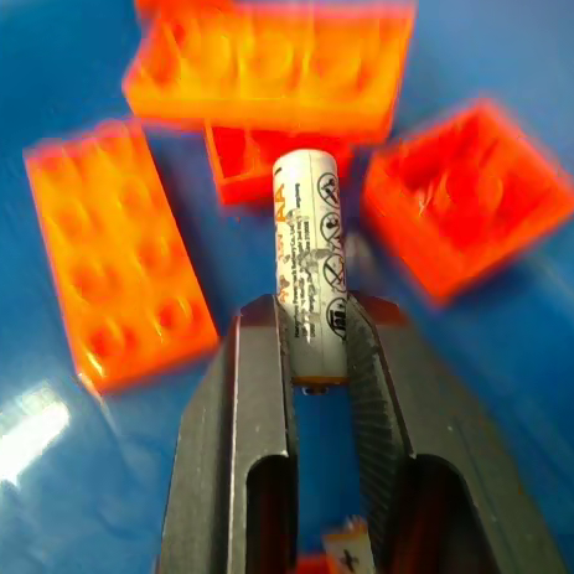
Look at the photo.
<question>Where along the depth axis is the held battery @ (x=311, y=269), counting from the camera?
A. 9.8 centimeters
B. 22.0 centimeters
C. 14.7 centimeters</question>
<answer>A</answer>
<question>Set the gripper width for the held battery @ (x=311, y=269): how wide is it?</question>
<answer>1.4 centimeters.</answer>
